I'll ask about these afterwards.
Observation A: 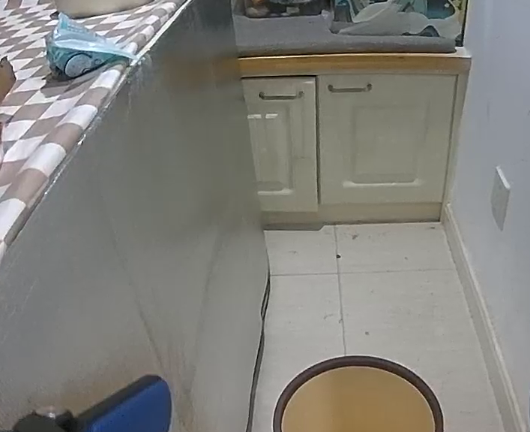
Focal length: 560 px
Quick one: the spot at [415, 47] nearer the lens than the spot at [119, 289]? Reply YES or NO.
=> NO
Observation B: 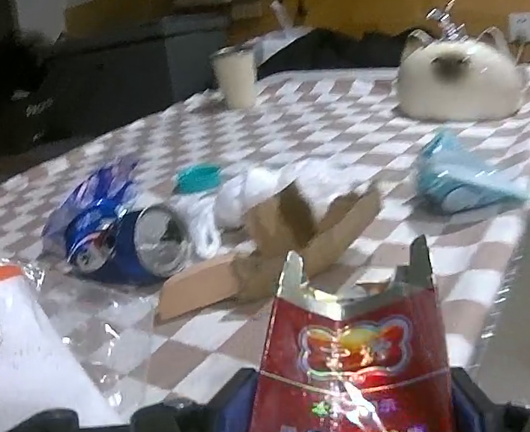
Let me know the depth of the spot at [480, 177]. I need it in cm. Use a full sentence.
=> By my estimate, the spot at [480, 177] is 41.0 centimeters from the camera.
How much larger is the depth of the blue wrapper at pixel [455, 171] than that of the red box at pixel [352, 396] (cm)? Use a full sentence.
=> Along the optical axis, the blue wrapper at pixel [455, 171] is offset behind the red box at pixel [352, 396] by 29.1 centimeters.
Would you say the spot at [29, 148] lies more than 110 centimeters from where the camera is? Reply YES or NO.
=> YES
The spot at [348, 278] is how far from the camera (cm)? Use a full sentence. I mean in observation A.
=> The range from the camera to the spot at [348, 278] is 138.3 centimeters.
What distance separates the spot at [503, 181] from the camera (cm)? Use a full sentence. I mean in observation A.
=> Looking through the camera, the spot at [503, 181] is about 102.6 centimeters away.
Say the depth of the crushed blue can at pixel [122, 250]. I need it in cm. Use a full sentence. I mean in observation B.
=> The depth at the crushed blue can at pixel [122, 250] is 40.2 centimeters.
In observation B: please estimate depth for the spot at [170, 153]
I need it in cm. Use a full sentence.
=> Measured from the camera, the spot at [170, 153] is 78.5 centimeters away.
